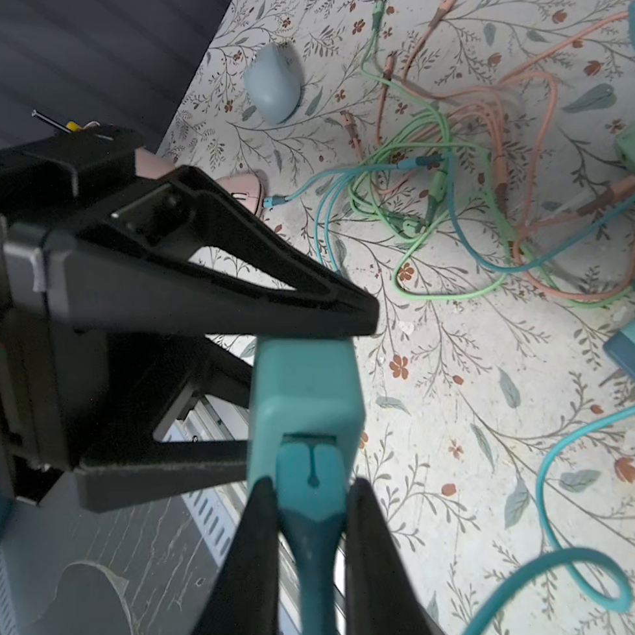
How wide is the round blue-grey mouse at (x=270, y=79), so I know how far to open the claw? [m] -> Around 0.061 m, I'd say.
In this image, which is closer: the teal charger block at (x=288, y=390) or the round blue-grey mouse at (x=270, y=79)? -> The teal charger block is nearer.
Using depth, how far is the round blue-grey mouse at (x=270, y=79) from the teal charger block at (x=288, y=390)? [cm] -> roughly 47.3 cm
